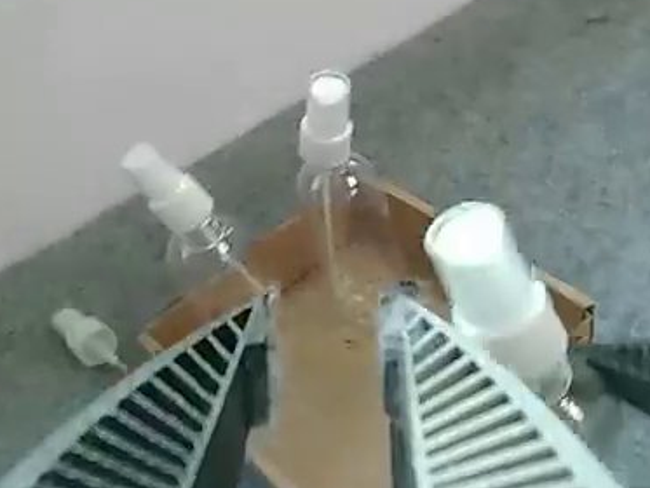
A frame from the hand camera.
What's the distance to point <584, 88> from the camera position in cm? -> about 49.3cm
Depth estimate for point <556, 447>, please. In cm, please. -> about 9.5cm
I'm trying to tell which is farther from the camera, point <511, 203> or point <304, 150>. -> point <511, 203>
How far is point <572, 328> from where the picture was taken in cm? -> about 34.6cm
the depth at point <122, 143> in cm? -> about 50.6cm
What's the depth of point <225, 375> in this frame in cm? -> about 11.5cm
